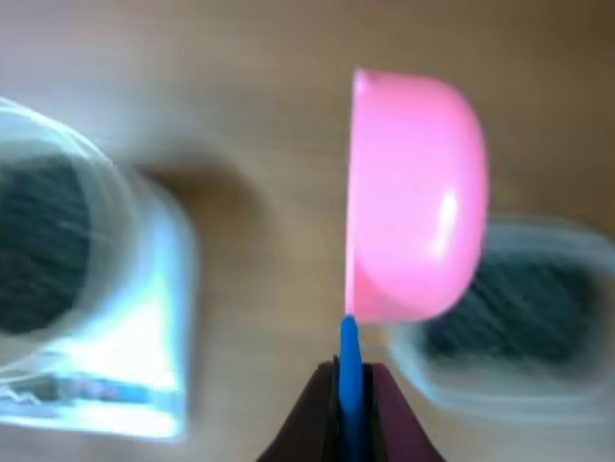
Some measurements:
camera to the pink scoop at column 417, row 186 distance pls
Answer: 10.6 cm
